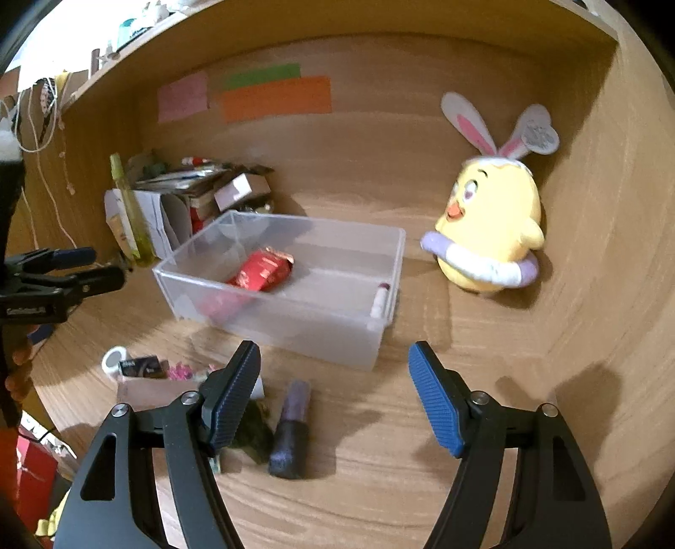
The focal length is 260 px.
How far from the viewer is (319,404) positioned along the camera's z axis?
20.9 centimetres

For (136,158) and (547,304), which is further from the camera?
(136,158)

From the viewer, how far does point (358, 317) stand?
0.194 metres

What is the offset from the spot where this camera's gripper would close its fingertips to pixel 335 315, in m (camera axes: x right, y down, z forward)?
(0.001, -0.010, 0.069)

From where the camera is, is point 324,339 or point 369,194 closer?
point 324,339

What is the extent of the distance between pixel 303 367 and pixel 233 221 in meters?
0.247

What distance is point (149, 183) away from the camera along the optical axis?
14.51 inches

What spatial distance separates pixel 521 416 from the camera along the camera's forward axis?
0.197 feet

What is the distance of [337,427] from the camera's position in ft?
0.626

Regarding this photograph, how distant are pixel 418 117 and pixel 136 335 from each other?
19.75 inches

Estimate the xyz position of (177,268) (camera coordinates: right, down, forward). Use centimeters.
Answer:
(-18.8, -1.4, 27.7)

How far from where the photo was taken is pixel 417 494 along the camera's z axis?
137 mm

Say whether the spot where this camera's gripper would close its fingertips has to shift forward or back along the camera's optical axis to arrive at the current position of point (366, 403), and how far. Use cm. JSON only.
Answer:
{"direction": "forward", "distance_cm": 7.9}

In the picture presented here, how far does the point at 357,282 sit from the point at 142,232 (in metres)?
0.391

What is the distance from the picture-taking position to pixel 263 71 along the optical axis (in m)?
0.320

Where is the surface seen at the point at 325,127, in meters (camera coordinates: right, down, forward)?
(-0.010, -0.243, 0.364)

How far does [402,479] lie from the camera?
0.492 feet

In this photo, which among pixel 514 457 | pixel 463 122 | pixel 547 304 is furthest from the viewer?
pixel 463 122

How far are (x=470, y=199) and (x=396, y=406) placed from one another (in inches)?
9.24

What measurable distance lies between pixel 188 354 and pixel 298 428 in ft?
0.522

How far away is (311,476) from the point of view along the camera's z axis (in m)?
0.156

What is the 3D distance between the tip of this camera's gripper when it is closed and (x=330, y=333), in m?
0.088

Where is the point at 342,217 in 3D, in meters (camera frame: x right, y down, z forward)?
(0.017, -0.110, 0.450)

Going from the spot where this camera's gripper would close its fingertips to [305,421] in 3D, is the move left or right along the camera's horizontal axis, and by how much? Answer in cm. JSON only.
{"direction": "left", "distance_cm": 2.2}

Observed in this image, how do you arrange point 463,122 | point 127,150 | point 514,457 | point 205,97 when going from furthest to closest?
1. point 127,150
2. point 205,97
3. point 463,122
4. point 514,457

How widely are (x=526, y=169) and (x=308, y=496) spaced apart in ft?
1.269

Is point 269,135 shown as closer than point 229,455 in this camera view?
No
